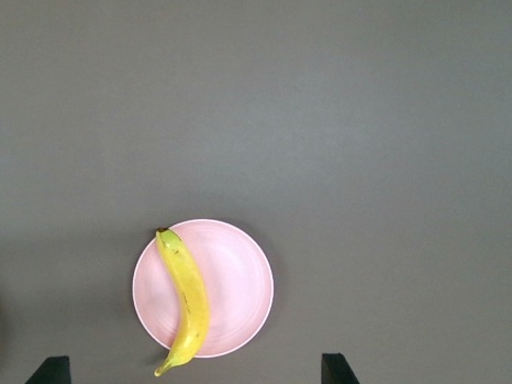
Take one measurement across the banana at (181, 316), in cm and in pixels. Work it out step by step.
Real size ≈ 17.3 cm
Endpoints: (181, 365), (183, 243)
Apparent size = √((183 − 181)² + (365 − 243)²) = 122 px
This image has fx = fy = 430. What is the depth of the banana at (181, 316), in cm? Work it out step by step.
Depth = focal length × real size ÷ apparent size = 430 × 17.3 ÷ 122 = 61.0 cm
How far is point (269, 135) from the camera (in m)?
0.602
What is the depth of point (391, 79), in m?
0.600
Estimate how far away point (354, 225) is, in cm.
61.5
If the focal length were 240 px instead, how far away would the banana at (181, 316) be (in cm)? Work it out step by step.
Depth = focal length × real size ÷ apparent size = 240 × 17.3 ÷ 122 = 34.0 cm
